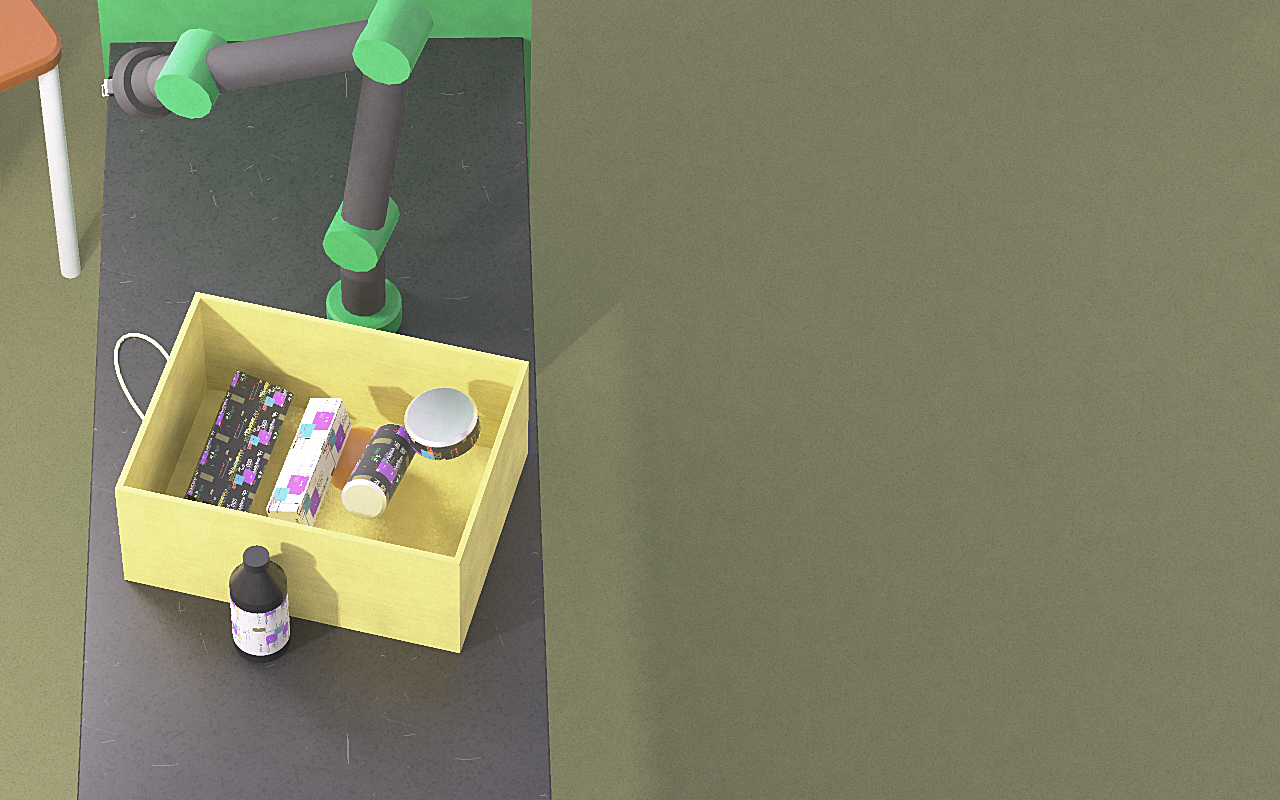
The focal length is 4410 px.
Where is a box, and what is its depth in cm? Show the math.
Pixel: (239, 443)
Endpoints: (210, 434), (268, 457)
Span in pixels = √((268 - 210)² + (457 - 434)²) = 62 px
Real span ≈ 7.3 cm
Depth = focal length · real span / span in pixels = 4410 · 7.3 / 62 = 519.2 cm
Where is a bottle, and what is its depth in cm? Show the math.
Pixel: (259, 607)
Endpoints: (231, 605), (287, 602)
Span in pixels = √((287 - 231)² + (605 - 602)²) = 56 px
Real span ≈ 6.2 cm
Depth = focal length · real span / span in pixels = 4410 · 6.2 / 56 = 488.2 cm
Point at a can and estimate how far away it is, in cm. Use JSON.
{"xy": [378, 472], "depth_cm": 498.9}
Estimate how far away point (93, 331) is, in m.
6.218
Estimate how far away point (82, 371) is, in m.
6.172
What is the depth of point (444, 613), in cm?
496.9
